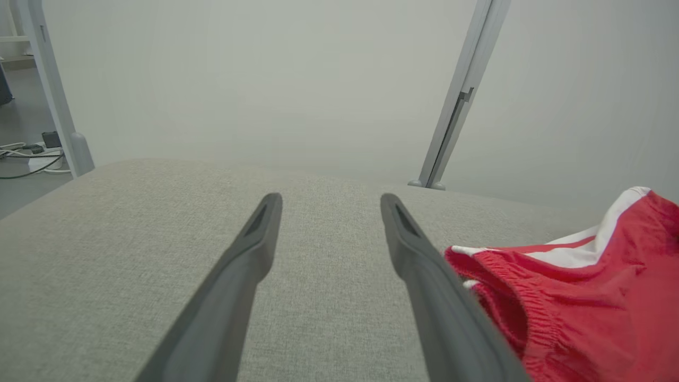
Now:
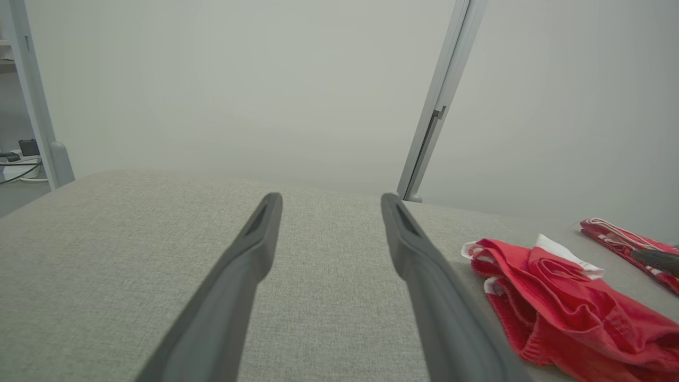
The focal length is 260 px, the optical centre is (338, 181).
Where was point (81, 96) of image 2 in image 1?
[98, 85]
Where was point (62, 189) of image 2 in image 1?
[80, 179]
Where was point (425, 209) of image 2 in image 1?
[454, 197]
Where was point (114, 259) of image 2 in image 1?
[131, 251]
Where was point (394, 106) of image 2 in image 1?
[417, 88]
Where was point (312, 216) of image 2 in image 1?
[334, 205]
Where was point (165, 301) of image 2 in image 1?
[184, 297]
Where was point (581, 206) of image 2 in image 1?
[617, 194]
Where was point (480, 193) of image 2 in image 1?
[507, 181]
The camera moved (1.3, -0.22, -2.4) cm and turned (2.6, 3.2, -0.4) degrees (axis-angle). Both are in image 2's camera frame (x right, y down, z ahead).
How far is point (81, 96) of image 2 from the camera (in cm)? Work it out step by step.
In image 1: (98, 85)
Lens distortion: too large to triangulate
Estimated depth ≈ 66.5 cm
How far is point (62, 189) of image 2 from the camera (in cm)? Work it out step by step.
In image 1: (80, 179)
Lens distortion: too large to triangulate
Estimated depth ≈ 34.7 cm
